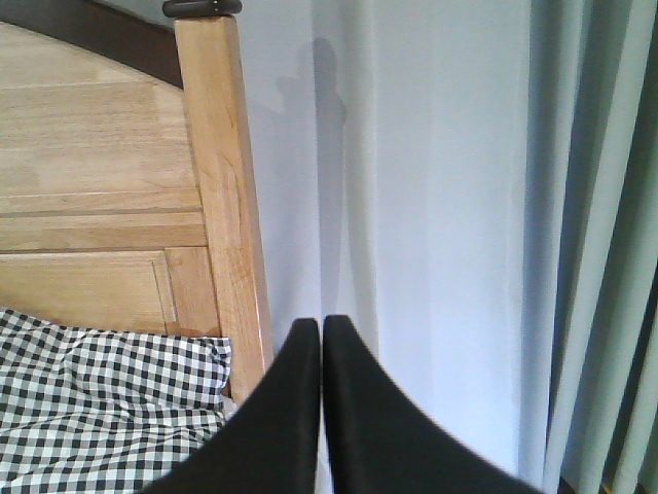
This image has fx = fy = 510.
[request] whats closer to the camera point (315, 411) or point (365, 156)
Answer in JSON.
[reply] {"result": "point (315, 411)"}
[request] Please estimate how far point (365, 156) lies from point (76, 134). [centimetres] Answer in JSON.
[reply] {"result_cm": 37.4}
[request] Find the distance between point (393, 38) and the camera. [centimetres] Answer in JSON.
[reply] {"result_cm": 66.6}
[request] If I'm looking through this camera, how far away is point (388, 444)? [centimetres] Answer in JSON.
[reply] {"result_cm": 6.9}
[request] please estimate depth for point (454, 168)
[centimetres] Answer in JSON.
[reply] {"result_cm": 74.0}
